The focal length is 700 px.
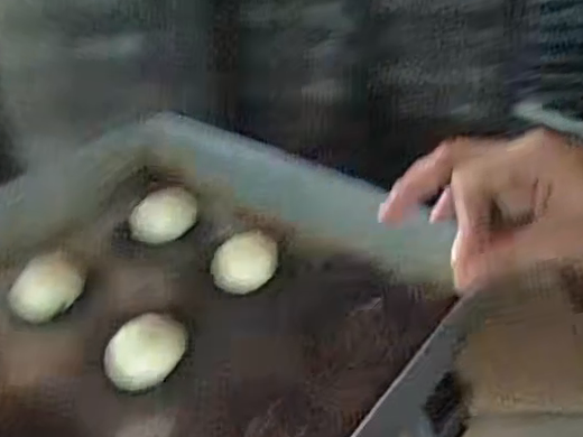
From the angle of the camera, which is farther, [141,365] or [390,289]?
[390,289]

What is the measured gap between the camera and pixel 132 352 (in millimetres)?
537

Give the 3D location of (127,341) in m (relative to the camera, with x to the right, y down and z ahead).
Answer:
(-0.126, 0.094, 0.538)

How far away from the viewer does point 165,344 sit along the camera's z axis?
0.548 m

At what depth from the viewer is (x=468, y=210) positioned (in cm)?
41.1

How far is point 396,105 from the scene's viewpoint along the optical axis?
2.423ft

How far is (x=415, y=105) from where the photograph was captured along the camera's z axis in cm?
70.8

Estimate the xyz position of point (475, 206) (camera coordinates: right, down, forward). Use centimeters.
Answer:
(10.7, -0.7, 40.8)

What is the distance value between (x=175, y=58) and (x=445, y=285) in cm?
115.2

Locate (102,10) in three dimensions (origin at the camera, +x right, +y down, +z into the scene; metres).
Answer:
(-0.480, -0.528, 1.727)

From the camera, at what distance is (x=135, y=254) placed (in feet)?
2.221

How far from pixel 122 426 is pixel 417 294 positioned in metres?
0.260

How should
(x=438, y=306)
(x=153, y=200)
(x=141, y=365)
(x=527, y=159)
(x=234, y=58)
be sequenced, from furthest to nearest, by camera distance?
1. (x=234, y=58)
2. (x=153, y=200)
3. (x=438, y=306)
4. (x=141, y=365)
5. (x=527, y=159)

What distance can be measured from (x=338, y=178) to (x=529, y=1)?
0.708 ft

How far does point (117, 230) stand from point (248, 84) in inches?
36.38

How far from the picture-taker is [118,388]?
527 mm

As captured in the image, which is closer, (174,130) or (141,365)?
(141,365)

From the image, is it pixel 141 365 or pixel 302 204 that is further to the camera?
pixel 302 204

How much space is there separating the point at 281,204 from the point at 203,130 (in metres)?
0.144

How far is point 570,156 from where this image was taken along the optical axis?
399 mm

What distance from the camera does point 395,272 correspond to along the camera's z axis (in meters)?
0.607

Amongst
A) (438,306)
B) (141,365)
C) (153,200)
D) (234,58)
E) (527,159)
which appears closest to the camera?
(527,159)

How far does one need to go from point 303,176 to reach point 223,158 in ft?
0.337
